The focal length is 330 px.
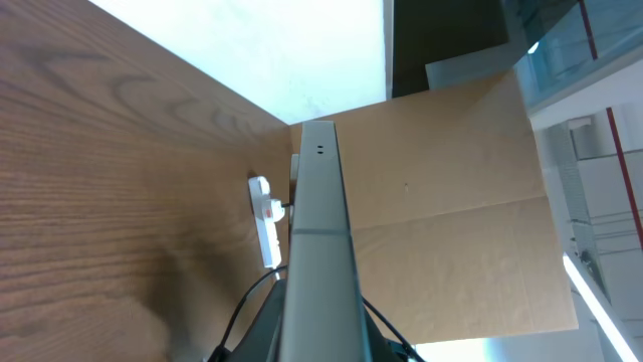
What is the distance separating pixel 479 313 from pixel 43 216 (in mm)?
1107

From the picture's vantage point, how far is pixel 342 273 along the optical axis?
0.253ft

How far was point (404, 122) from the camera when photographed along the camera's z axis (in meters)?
1.094

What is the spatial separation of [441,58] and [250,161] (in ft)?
2.406

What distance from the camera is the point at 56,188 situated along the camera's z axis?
0.306m

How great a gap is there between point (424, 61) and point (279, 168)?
59.9cm

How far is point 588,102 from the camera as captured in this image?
2390mm

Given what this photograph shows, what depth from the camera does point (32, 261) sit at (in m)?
0.274

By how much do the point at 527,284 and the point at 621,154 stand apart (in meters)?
2.776

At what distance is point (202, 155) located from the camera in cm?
57.9

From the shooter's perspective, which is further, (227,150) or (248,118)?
(248,118)

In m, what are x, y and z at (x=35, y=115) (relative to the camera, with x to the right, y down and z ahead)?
(-0.269, -0.062, 0.301)

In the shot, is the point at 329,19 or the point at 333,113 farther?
the point at 333,113

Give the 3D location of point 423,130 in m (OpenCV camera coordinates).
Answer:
(0.327, -0.169, 1.077)

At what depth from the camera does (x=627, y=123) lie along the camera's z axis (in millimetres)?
2821

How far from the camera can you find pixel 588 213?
117.98 inches

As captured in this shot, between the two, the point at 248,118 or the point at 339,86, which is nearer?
the point at 248,118

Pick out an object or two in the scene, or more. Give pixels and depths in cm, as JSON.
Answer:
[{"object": "phone", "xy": [320, 231], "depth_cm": 8.9}, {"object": "cardboard wall", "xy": [453, 201], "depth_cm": 104.7}]
